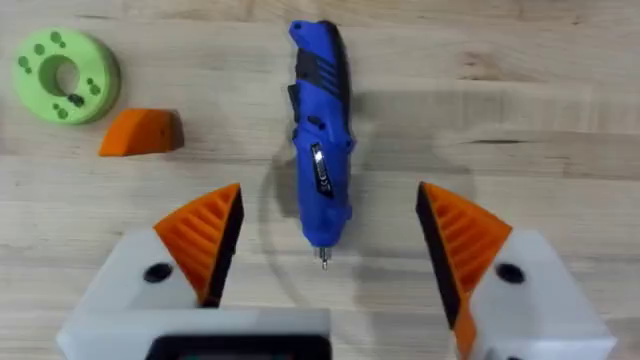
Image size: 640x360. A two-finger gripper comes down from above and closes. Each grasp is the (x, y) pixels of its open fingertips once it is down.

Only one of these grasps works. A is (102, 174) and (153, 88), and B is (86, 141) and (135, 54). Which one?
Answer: A

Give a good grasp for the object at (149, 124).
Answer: [[116, 171], [149, 100]]

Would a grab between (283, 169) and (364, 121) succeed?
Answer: Yes

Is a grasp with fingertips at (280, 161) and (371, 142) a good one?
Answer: Yes

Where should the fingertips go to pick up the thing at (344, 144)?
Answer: [[283, 139], [365, 133]]

